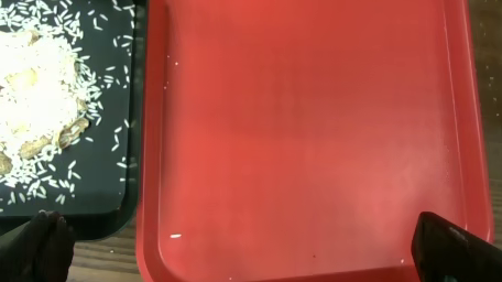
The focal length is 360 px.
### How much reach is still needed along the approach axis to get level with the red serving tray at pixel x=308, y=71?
8.4 inches

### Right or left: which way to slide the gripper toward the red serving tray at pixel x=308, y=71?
right

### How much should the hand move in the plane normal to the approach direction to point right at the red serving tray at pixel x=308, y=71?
right: 2.2 inches; down: 1.4 inches

